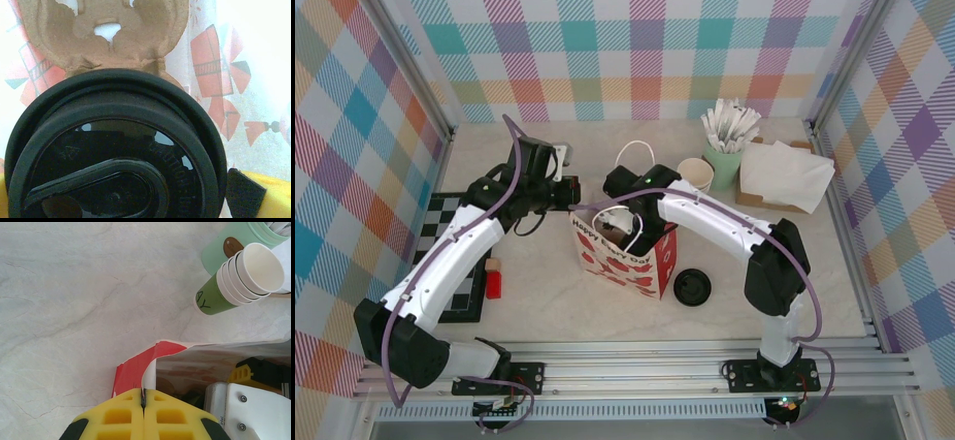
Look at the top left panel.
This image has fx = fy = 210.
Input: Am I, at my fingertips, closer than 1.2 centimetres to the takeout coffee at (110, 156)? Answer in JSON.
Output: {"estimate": false}
